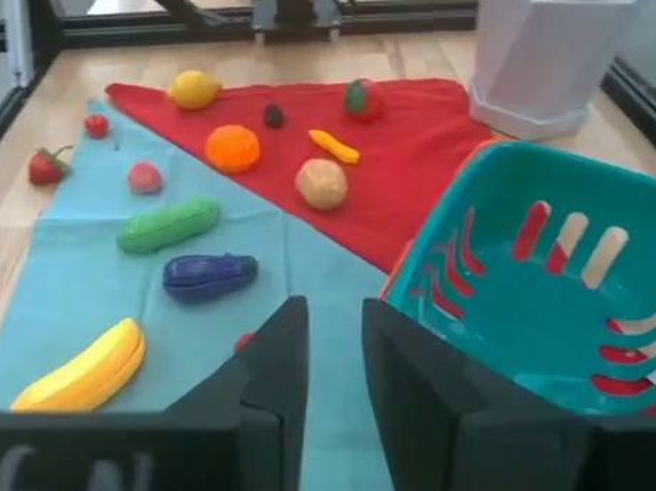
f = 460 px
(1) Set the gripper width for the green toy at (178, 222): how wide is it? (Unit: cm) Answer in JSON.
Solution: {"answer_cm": 3}
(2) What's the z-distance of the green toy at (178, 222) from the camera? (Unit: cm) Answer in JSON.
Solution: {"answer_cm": 39}
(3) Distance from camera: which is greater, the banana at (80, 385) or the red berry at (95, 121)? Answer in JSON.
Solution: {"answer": "red berry"}
